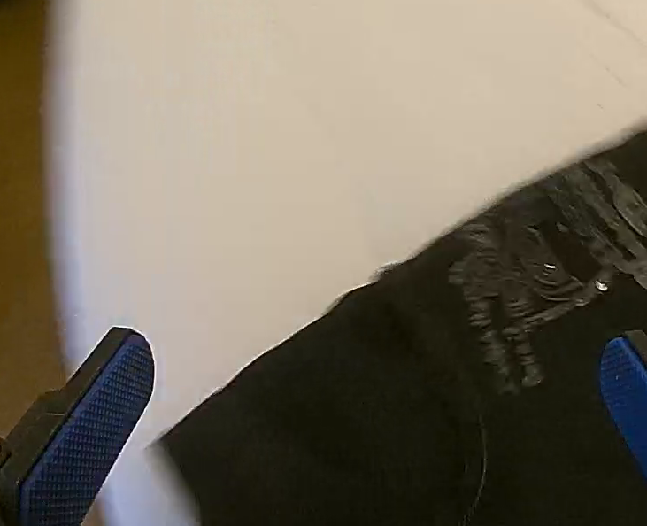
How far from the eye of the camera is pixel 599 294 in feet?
0.77

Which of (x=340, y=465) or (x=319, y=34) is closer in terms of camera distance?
(x=340, y=465)

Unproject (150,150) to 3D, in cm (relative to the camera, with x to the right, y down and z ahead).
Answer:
(-11.0, -6.8, 32.7)

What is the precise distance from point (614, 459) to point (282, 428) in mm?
144

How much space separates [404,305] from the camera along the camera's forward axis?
9.63 inches

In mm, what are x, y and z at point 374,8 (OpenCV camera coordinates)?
(34, -176, 347)

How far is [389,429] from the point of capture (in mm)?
222

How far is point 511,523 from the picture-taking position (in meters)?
0.20

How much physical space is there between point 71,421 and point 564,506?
7.71 inches

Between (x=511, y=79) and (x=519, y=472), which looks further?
(x=511, y=79)

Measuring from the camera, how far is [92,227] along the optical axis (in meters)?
0.32

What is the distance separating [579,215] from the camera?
0.829ft

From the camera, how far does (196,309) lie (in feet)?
0.90

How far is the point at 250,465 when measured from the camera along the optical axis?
22.2 cm

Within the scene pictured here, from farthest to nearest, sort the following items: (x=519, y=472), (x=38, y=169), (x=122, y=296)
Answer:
(x=38, y=169) > (x=122, y=296) > (x=519, y=472)

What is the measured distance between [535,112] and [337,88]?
0.395 ft

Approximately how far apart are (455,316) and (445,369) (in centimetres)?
2.5

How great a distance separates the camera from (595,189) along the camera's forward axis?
0.26m

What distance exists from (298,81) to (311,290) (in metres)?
0.14

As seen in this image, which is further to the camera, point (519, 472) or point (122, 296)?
point (122, 296)

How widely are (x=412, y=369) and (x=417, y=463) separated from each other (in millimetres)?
42

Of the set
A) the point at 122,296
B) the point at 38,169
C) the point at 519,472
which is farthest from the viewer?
the point at 38,169

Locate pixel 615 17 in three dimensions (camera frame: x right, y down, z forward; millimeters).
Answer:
(206, -170, 316)
